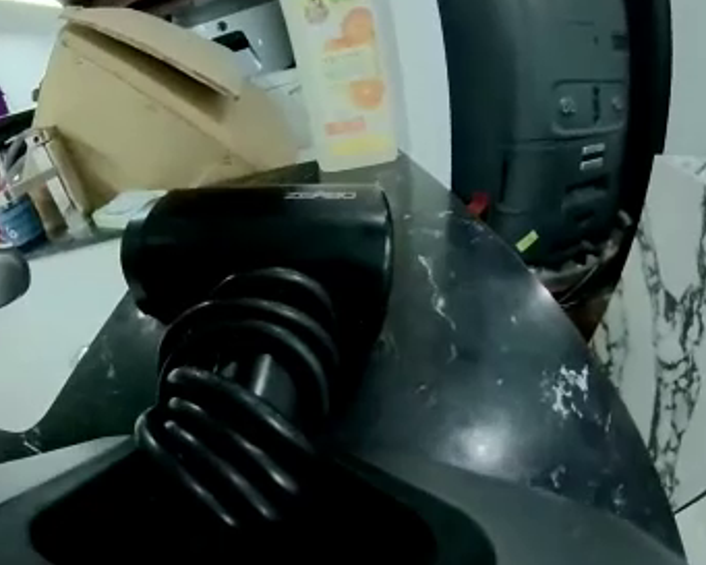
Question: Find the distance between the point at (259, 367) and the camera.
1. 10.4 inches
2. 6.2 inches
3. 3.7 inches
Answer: 3.

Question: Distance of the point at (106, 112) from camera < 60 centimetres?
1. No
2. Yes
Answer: 2.

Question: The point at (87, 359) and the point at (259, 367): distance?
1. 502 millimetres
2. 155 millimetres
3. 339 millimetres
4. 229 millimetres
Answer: 2.

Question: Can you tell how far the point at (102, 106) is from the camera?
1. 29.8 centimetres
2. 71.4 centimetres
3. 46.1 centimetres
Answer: 1.

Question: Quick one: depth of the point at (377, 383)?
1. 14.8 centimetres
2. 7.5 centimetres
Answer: 1.

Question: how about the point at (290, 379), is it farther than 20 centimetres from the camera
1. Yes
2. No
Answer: 2.

